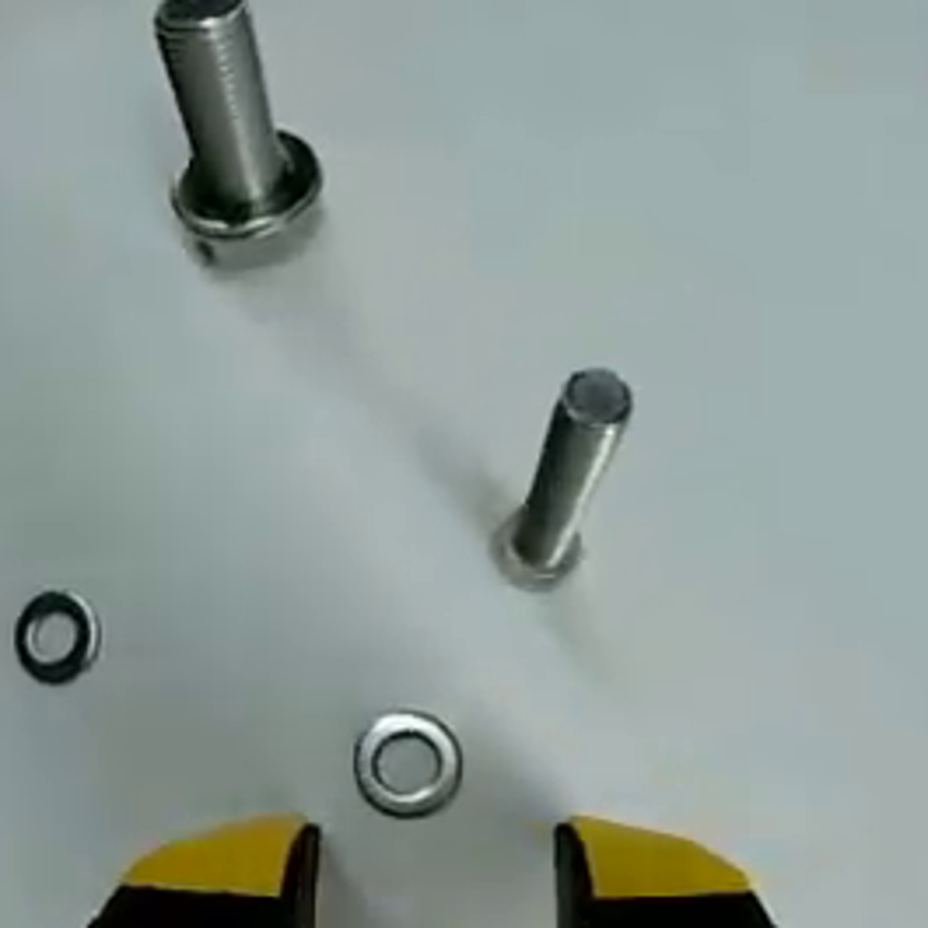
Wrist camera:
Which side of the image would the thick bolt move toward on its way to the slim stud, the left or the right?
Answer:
right
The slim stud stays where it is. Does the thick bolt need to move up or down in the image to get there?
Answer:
down
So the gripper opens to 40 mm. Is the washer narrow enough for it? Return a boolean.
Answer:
true
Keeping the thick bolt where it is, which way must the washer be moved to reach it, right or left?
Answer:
left
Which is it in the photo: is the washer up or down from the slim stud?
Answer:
down
